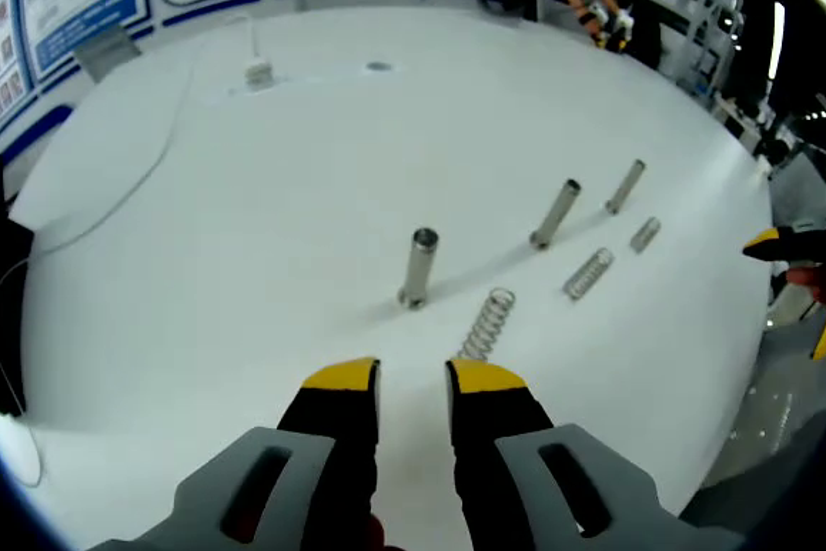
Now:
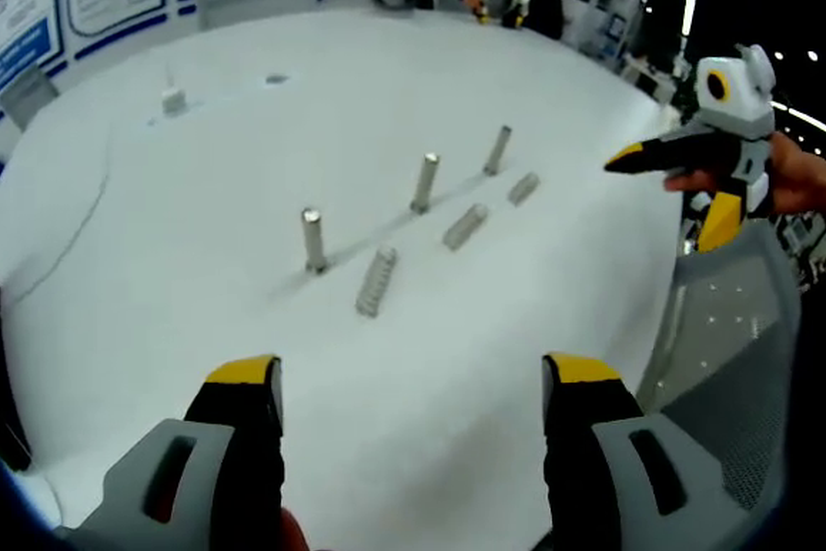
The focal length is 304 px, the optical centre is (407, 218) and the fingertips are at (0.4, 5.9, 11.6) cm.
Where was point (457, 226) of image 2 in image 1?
[582, 272]
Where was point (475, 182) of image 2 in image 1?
[598, 219]
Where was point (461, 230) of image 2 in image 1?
[585, 277]
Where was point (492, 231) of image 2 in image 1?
[615, 283]
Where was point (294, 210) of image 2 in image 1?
[393, 227]
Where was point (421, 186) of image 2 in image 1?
[551, 218]
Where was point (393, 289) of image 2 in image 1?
[505, 339]
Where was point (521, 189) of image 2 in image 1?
[644, 235]
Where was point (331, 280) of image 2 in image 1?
[430, 316]
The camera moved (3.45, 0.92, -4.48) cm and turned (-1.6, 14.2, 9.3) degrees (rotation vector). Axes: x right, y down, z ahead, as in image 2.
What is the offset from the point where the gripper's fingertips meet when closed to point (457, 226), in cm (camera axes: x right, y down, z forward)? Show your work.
Match in image 1: (582, 272)
Lens distortion: too large to triangulate
Depth by eye ≈ 25.3 cm
Right of the camera = (x - centre x) * depth / focal length = (457 - 407) * 25.3 / 304 = 4.2 cm
Down from the camera = (y - centre y) * depth / focal length = (226 - 218) * 25.3 / 304 = 0.7 cm
From the fingertips = (right, down, depth) - fingertips = (4.2, 0.7, 25.3) - (0.4, 5.9, 11.6) = (3.8, -5.2, 13.7) cm
Is that point where the fingertips would close? no
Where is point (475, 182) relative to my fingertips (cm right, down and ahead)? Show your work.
Match in image 1: (598, 219)
Lens distortion: too large to triangulate
Depth by eye ≈ 31.3 cm
Right of the camera ≈ 7.2 cm
Down from the camera ≈ -3.8 cm
From the fingertips = (right, down, depth) - fingertips = (7.2, -3.8, 31.3) - (0.4, 5.9, 11.6) = (6.8, -9.7, 19.7) cm
Is that point where the fingertips would close? no
